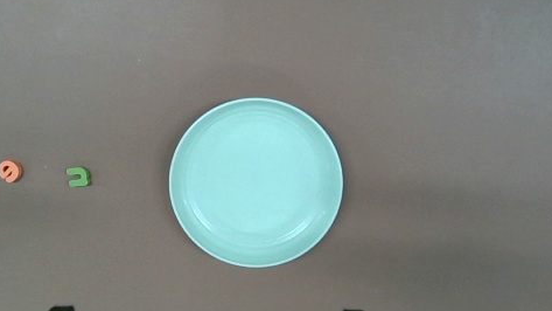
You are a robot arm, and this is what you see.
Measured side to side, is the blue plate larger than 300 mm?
no

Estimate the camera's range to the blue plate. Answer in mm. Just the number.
532

